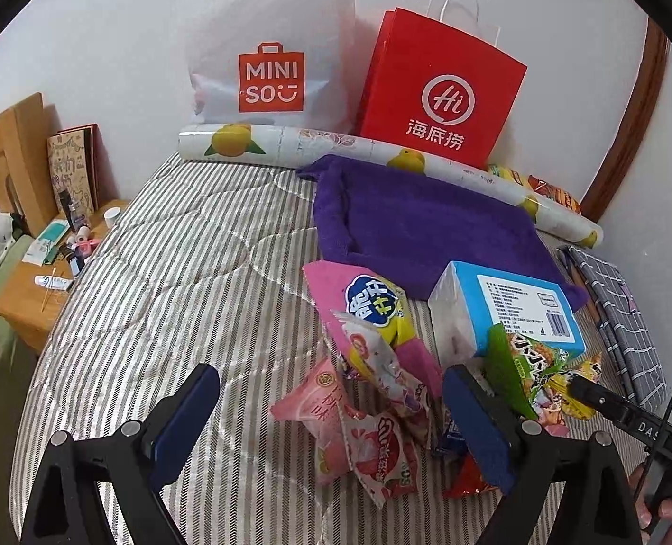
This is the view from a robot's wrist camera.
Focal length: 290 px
**From where this photo was taken, how far away is pixel <410, 254>? (Unit: mm) Digits only.**
311

**From where this photo was taken, how far away is pixel <227, 261>? (Unit: mm) Digits only.**
262

**From where this photo was taken, how far away is pixel <115, 476>? (Unit: mm) Digits only.**
41

**From where this photo was taken, how far away is pixel <389, 521>? (Unit: mm) Digits only.**
135

**From where this photo was taken, how far away is pixel <486, 247>? (Unit: mm) Digits only.**
369

**From where this photo was taken, how far away is pixel <495, 378>? (Unit: mm) Digits only.**
169

**What's the camera's distance to pixel <543, 386>? (Unit: mm) Digits only.**
167

**How far apart, point to point, are pixel <115, 476> and pixel <495, 378>? (Unit: mm) Digits only.**
208

